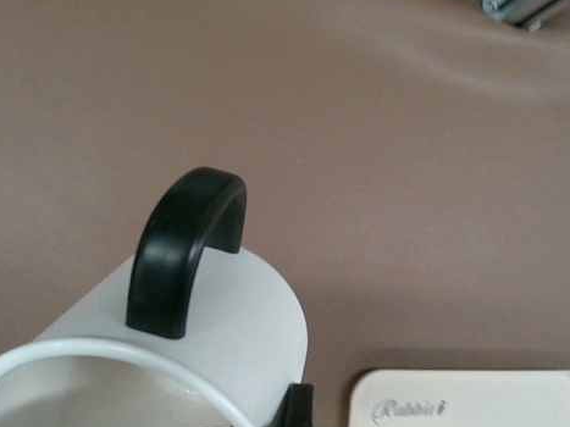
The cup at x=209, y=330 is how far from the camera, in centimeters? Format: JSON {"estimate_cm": 12.8}
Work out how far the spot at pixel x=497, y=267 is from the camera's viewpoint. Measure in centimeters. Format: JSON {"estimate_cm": 53.4}
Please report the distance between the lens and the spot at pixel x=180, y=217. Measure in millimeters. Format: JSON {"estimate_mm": 116}
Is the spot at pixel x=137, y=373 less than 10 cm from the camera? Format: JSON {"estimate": false}
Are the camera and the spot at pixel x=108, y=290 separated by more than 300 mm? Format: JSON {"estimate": false}
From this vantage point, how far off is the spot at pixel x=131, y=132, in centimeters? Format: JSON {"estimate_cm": 46.2}
